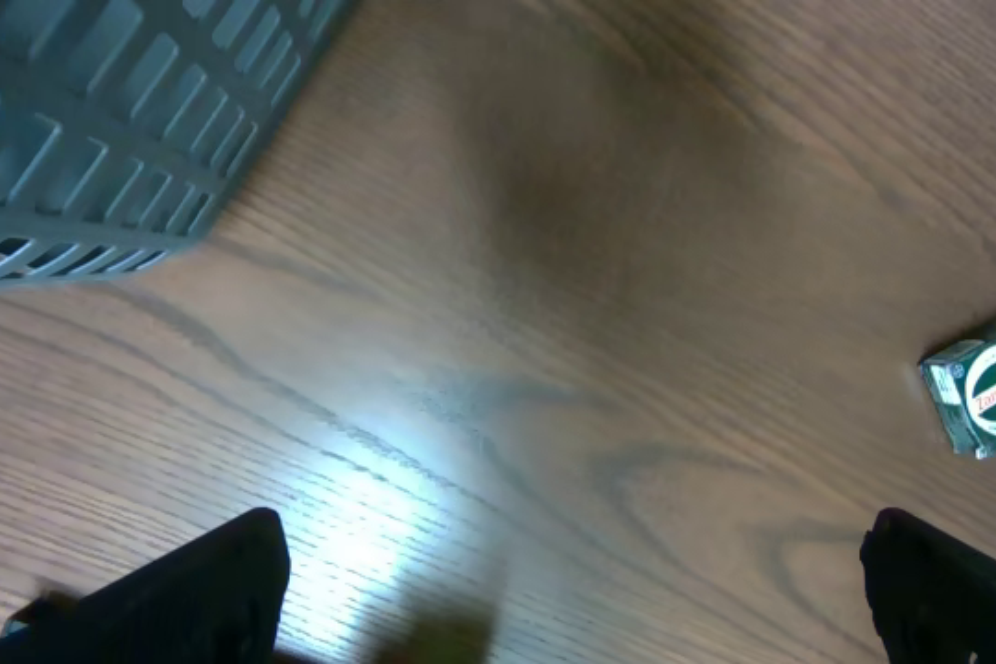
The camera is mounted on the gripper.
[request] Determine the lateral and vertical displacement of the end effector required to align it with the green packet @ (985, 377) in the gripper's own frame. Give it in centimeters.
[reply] Right 24.5 centimeters; down 10.5 centimeters
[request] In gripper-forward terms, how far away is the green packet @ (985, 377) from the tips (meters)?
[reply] Around 0.233 meters
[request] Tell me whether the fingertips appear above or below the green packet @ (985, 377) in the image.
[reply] Below
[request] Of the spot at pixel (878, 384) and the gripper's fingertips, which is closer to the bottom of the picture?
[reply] The gripper's fingertips
